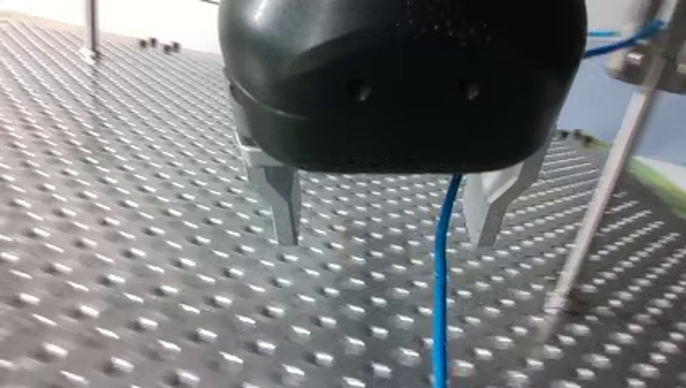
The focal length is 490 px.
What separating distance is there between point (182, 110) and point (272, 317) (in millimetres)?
264

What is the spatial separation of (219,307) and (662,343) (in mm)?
194

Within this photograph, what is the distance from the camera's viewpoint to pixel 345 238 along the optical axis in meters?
0.251

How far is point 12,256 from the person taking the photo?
0.185 metres

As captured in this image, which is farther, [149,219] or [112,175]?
[112,175]

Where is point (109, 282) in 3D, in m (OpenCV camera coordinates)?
(-0.088, 0.027, 0.182)

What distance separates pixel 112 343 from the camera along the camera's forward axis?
156mm

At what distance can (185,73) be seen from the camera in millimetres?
514

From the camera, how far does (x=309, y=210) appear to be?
0.889ft

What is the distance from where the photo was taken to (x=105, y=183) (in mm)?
253

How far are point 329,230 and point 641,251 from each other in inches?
8.12

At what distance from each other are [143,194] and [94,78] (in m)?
0.237

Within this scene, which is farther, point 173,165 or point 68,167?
point 173,165

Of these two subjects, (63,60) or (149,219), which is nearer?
(149,219)

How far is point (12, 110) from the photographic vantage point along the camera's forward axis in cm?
31.8

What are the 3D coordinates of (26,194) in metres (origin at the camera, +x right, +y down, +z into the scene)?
(-0.148, -0.007, 0.227)

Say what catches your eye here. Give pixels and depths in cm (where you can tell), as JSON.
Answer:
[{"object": "post", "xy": [596, 207], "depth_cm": 21.2}, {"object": "cable", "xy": [440, 283]}]

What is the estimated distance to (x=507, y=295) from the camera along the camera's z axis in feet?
0.760
